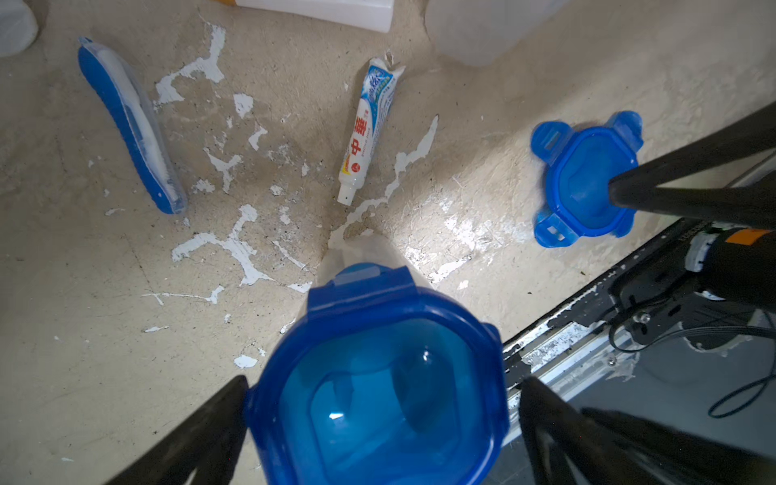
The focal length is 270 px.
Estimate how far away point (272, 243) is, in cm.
21.6
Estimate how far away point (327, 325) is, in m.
0.076
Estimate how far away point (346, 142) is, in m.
0.210
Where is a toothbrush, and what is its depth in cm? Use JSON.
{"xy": [130, 125], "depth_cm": 17.6}
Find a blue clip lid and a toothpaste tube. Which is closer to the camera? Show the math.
Blue clip lid: at (381, 378), depth: about 8.4 cm
Toothpaste tube: at (366, 134), depth: about 19.3 cm
Depths: 8.4 < 19.3
Closer: blue clip lid
